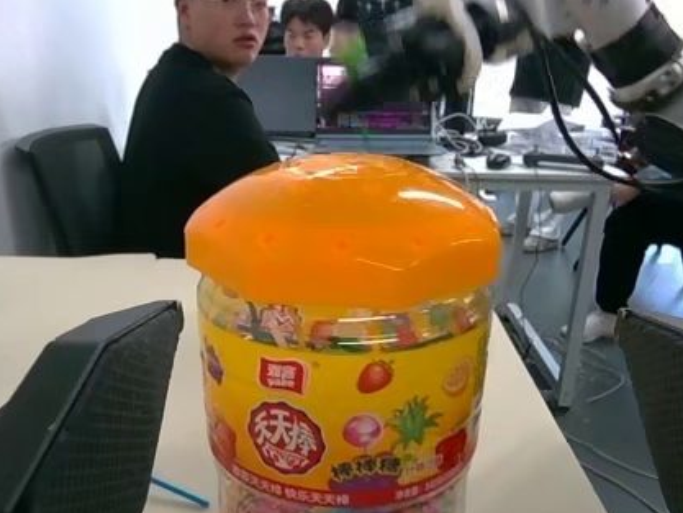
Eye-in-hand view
Question: Which is the closer of the two, pixel (184, 5) or pixel (562, 36)?
Answer: pixel (562, 36)

Question: Roughly how far is pixel (475, 207) from pixel (421, 423) in the actual scene in inches?
Answer: 3.4

Question: What's the z-distance of pixel (364, 304) from the camera in inches?
Answer: 9.1

